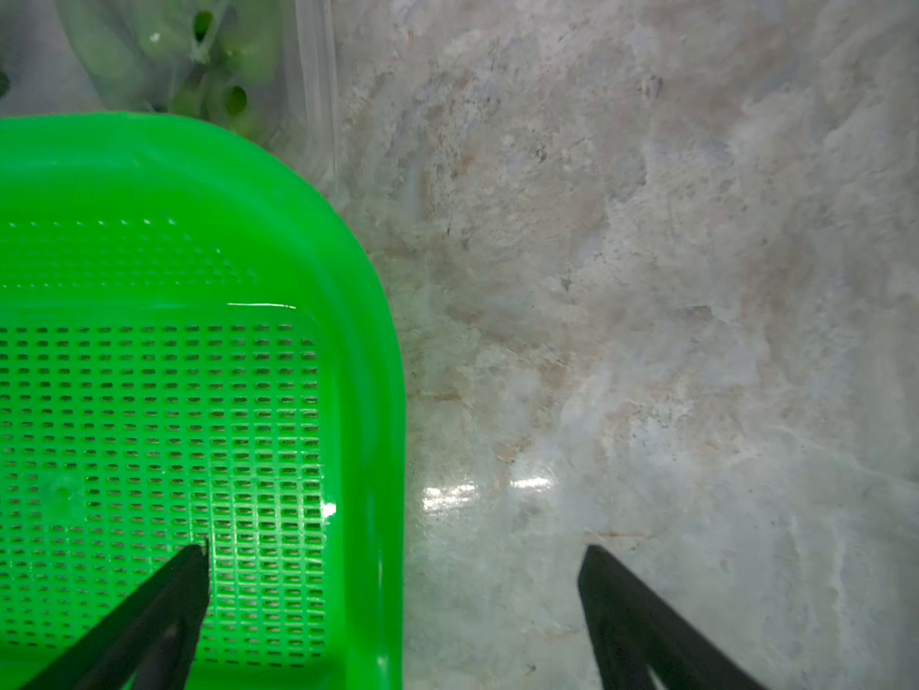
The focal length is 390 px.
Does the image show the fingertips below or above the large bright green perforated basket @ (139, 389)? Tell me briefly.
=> The fingertips appear below the large bright green perforated basket @ (139, 389) in the image.
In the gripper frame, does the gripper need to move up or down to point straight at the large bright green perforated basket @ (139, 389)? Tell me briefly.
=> Shift down.
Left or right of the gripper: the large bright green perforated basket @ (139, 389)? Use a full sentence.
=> With respect to the fingers, the large bright green perforated basket @ (139, 389) is located on the left.
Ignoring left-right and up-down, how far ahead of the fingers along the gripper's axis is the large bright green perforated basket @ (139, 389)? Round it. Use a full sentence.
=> The large bright green perforated basket @ (139, 389) lies ahead of the gripper tips, along the gripper axis, by 11 cm.
